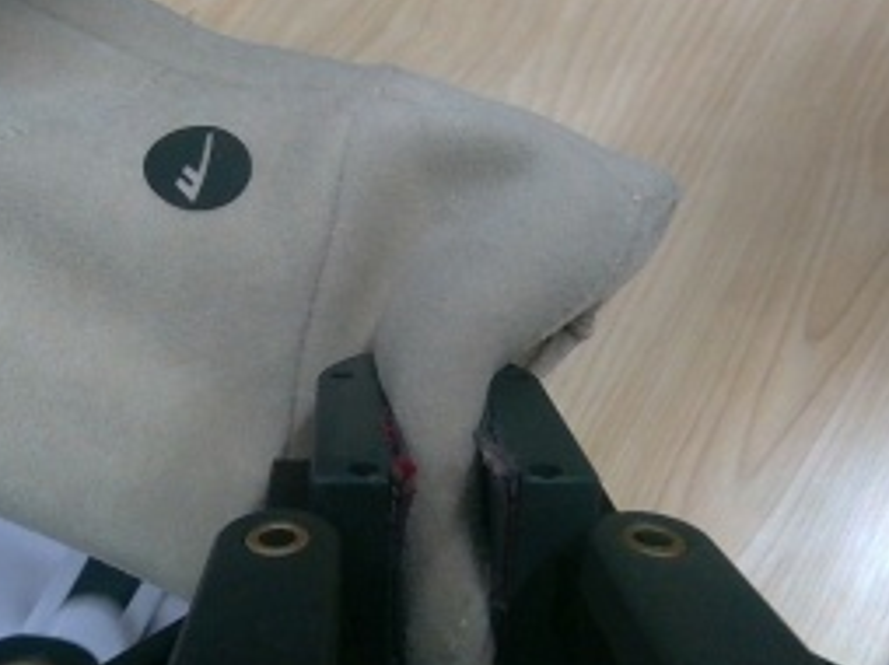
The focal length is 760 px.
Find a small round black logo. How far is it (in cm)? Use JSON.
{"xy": [197, 159], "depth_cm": 13.3}
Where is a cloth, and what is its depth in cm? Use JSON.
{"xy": [19, 222], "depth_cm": 12.3}
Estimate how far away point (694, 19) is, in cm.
28.3
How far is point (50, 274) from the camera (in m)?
0.118
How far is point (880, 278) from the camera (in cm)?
23.1
